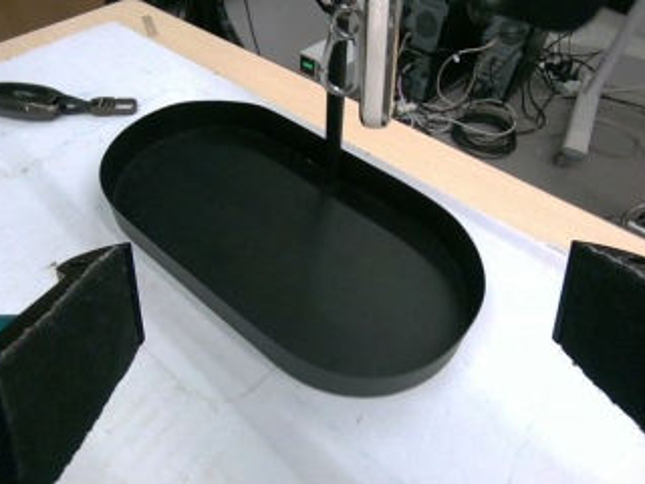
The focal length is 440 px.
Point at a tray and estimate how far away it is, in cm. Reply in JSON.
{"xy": [287, 255], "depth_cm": 30.8}
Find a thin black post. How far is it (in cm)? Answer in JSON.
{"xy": [333, 111], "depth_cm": 29.5}
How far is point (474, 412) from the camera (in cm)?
24.2
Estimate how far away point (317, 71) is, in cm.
147.1
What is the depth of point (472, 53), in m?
1.49
